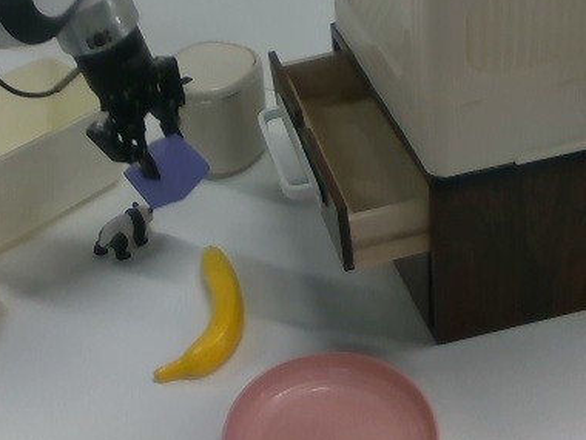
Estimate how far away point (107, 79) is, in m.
0.953
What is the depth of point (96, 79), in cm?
95.7
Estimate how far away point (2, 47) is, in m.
0.839
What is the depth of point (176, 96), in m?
1.049
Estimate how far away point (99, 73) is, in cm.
94.9
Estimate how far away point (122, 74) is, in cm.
95.2
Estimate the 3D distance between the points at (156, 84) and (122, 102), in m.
0.056
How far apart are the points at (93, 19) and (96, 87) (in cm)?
8.6
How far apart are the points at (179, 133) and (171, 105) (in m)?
0.033
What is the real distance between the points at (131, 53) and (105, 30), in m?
0.044
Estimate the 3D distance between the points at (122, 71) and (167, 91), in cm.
12.2
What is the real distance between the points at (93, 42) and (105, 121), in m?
0.093
